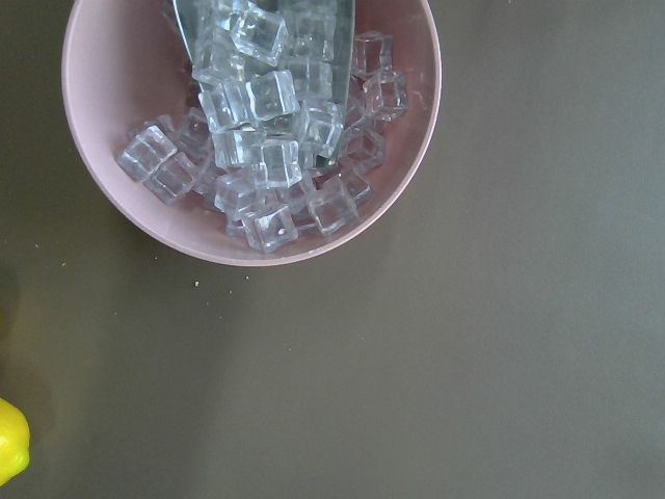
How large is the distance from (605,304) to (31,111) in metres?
0.443

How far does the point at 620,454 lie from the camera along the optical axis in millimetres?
361

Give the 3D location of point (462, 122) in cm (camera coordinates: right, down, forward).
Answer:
(9.3, -9.1, 34.8)

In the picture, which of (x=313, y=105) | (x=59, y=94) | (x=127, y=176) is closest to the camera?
(x=313, y=105)

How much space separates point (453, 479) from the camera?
0.363 metres

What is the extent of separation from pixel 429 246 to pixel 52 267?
27.8cm

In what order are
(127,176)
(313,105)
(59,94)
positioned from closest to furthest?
(313,105) → (127,176) → (59,94)

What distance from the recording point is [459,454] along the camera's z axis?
0.362 meters

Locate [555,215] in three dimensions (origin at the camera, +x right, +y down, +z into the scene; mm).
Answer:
(162, -24, 352)

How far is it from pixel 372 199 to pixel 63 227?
233mm

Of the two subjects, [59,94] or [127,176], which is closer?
[127,176]

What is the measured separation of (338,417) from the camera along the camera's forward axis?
36.1 centimetres

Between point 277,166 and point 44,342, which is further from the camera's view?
point 44,342

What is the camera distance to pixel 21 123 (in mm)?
348

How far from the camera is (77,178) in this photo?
13.80 inches

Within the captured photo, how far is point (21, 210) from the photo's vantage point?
35.1 cm

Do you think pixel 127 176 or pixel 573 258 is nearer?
pixel 127 176

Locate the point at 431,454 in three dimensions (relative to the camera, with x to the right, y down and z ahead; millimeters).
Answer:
(74, 156, 362)

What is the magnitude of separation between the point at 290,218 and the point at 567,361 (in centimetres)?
23.7

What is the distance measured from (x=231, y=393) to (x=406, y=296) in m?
0.150

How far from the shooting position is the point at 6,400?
14.12 inches

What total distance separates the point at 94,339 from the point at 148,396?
0.058 metres

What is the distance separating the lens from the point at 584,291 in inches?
13.96
